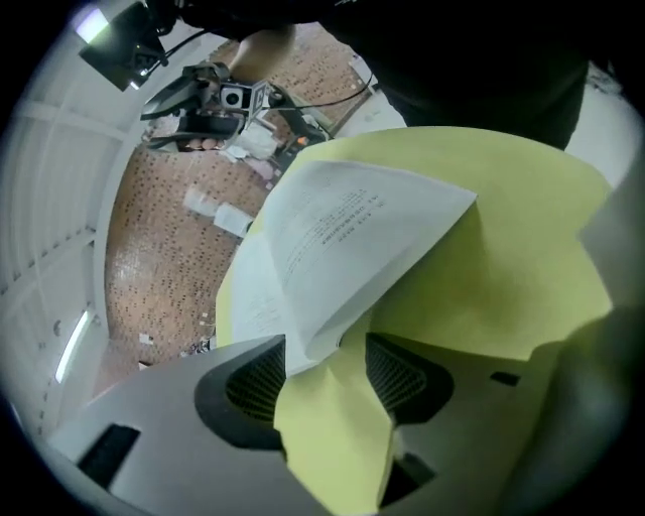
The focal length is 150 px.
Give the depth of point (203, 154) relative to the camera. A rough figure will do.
Around 1.5 m
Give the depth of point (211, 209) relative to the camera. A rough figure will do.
Around 1.7 m
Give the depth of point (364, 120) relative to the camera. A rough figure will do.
Around 1.8 m
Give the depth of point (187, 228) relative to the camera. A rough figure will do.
Around 1.8 m
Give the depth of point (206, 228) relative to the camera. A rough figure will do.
Around 2.0 m
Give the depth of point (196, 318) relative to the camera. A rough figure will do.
Around 2.4 m
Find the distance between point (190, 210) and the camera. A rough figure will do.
Around 1.8 m
